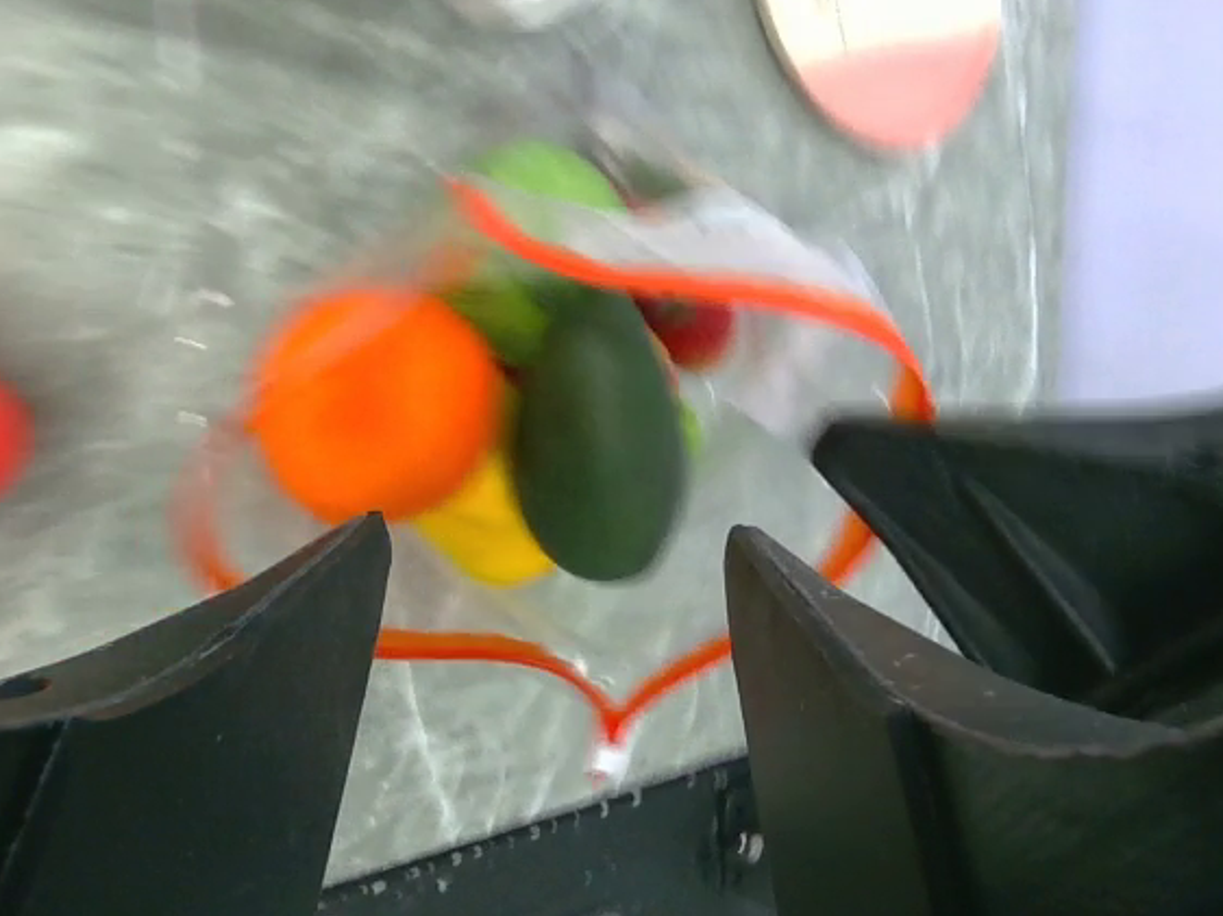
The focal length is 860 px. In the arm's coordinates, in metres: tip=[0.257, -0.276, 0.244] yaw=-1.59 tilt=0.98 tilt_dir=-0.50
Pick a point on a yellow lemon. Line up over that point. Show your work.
Yellow lemon: at (479, 531)
Spot straight below the gripper: (352, 481)
Error right in the image ≈ 0.054 m
Error up in the image ≈ -0.023 m
Image right, in the arm's axes = (cos(yaw), sin(yaw)) = (cos(-1.59), sin(-1.59)) = (-0.019, -1.000)
Image up, in the arm's axes = (-sin(yaw), cos(yaw)) = (1.000, -0.019)
Move = error right × image right + error up × image up = 0.054 × (-0.019, -1.000) + (-0.023) × (1.000, -0.019) = (-0.024, -0.054) m
Target = tip + move = (0.257, -0.276) + (-0.024, -0.054) = (0.233, -0.330) m
Length of the move = √((-0.024)² + (-0.054)²) = 0.059 m
Already lined up (within 0.02 m)? 0.059 ≥ 0.02, so no
